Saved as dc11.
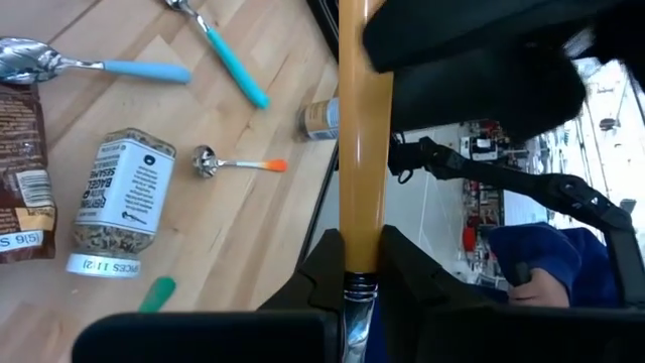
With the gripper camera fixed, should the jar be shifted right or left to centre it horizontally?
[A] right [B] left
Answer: [A]
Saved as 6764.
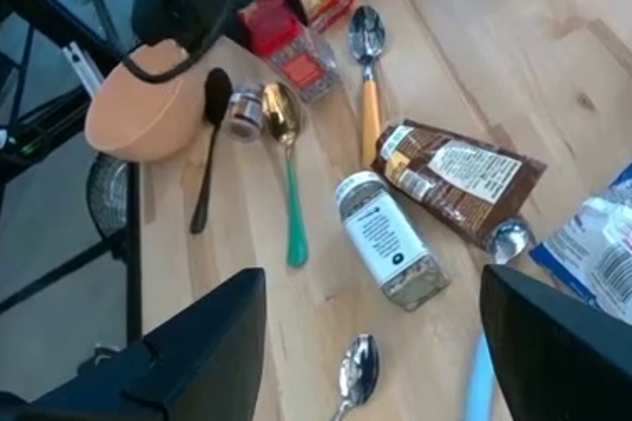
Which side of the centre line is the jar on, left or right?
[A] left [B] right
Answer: [B]
